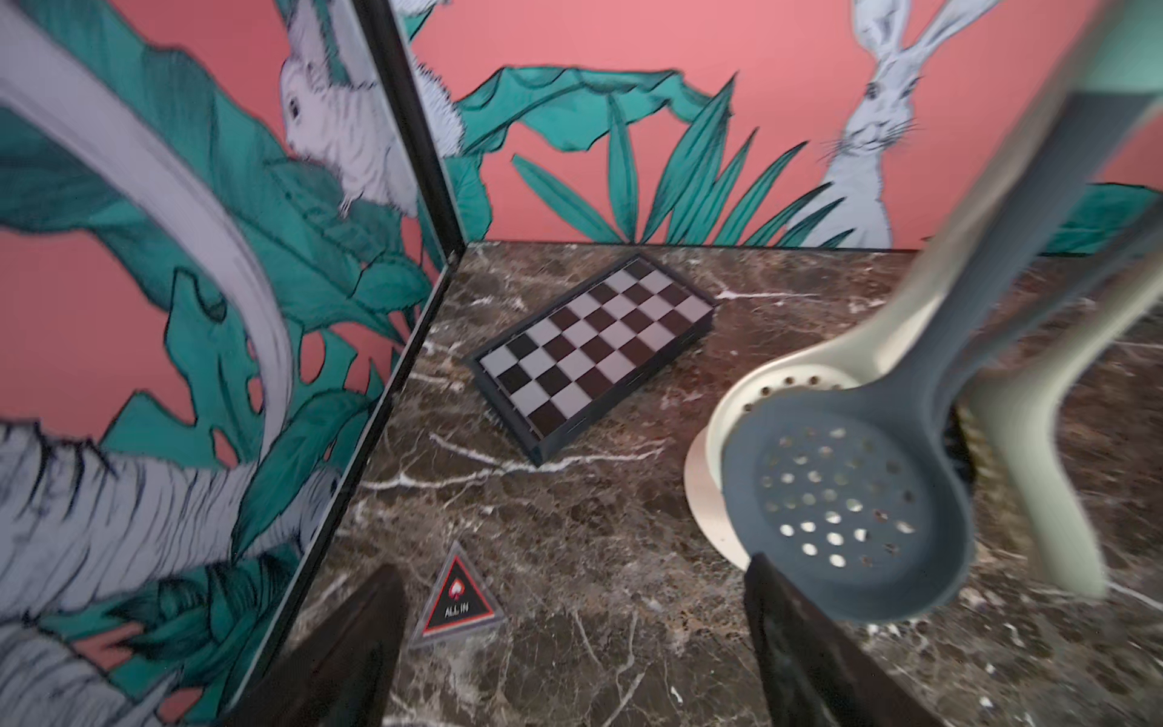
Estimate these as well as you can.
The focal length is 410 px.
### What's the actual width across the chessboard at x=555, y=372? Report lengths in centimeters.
about 12.8 cm

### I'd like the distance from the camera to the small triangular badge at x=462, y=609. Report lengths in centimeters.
about 30.4 cm

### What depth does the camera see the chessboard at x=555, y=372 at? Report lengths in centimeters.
about 39.2 cm

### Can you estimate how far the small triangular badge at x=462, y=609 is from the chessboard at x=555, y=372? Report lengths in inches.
about 7.7 in

